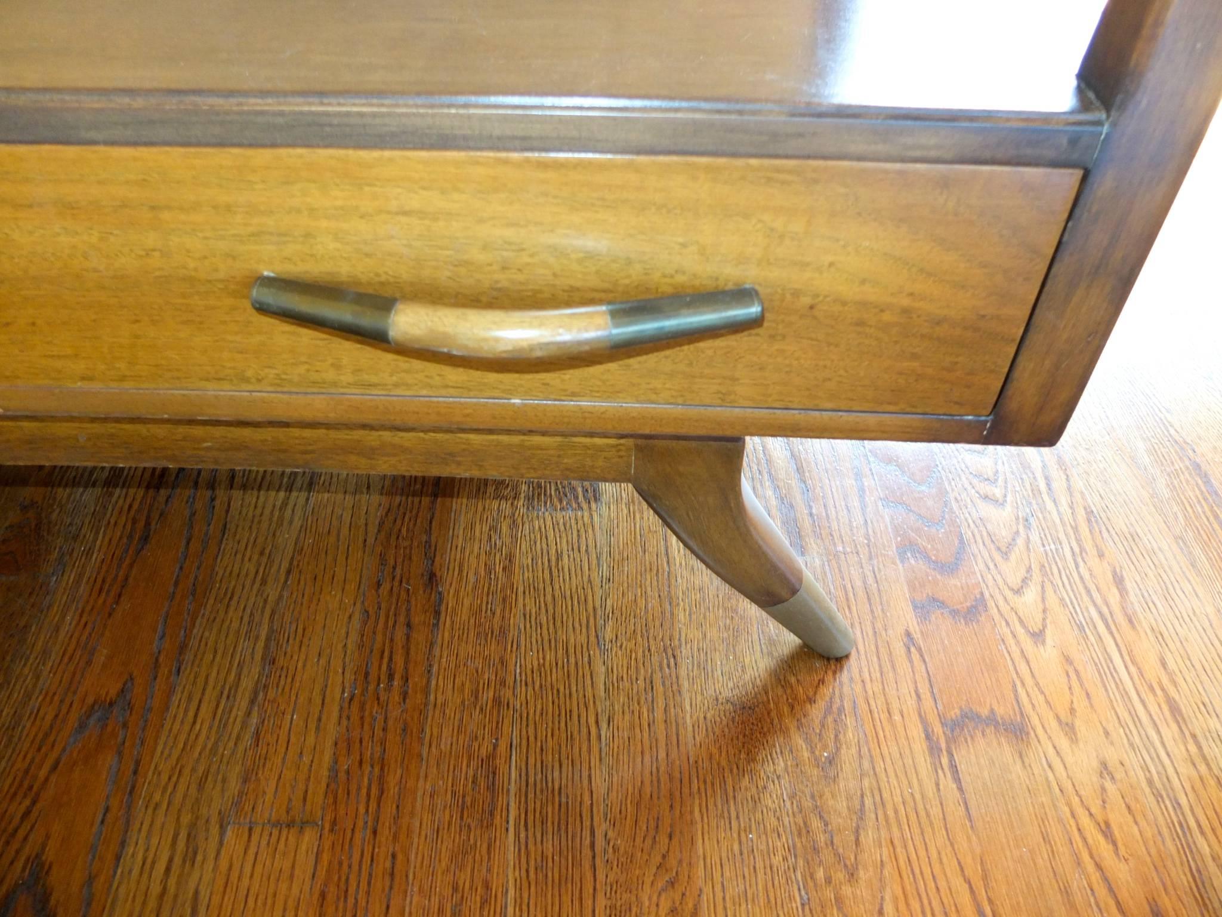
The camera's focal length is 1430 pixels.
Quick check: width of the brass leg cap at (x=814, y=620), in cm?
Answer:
2.9 cm
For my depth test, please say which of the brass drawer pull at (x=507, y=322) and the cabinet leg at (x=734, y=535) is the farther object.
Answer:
The cabinet leg
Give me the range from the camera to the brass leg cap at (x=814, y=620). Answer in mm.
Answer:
857 mm
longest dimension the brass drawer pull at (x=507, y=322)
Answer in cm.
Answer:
20.5 cm
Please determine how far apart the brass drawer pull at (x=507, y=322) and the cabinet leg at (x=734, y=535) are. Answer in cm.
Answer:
23.5 cm
